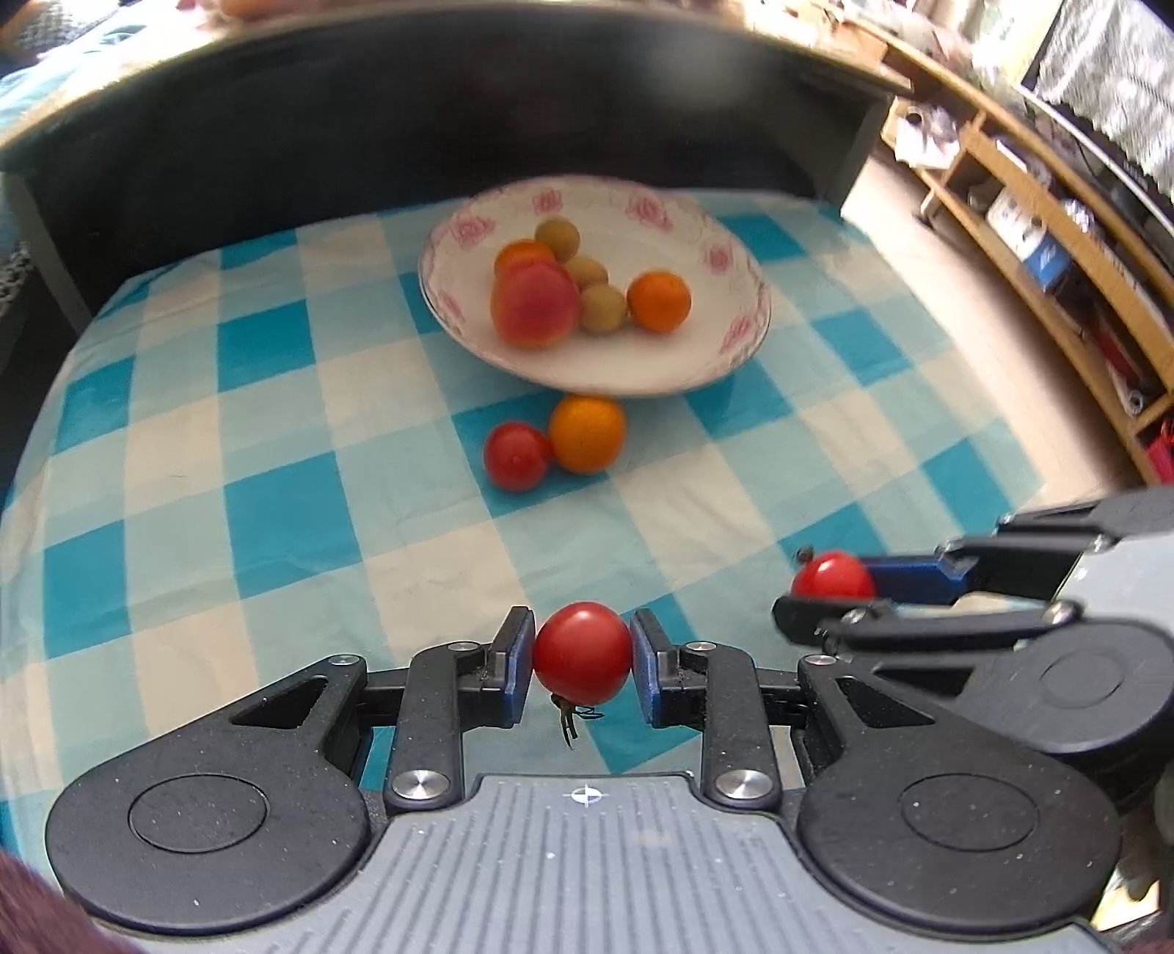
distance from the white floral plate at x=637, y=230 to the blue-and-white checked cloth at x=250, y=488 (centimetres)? Approximately 26.2 cm.
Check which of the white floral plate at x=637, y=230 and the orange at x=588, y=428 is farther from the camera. The more distant is the white floral plate.
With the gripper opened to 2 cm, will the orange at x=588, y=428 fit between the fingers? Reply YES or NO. NO
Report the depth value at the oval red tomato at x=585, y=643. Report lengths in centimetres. 13.9 cm or so.
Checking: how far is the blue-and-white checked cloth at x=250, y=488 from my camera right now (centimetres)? Depth: 20.8 cm.
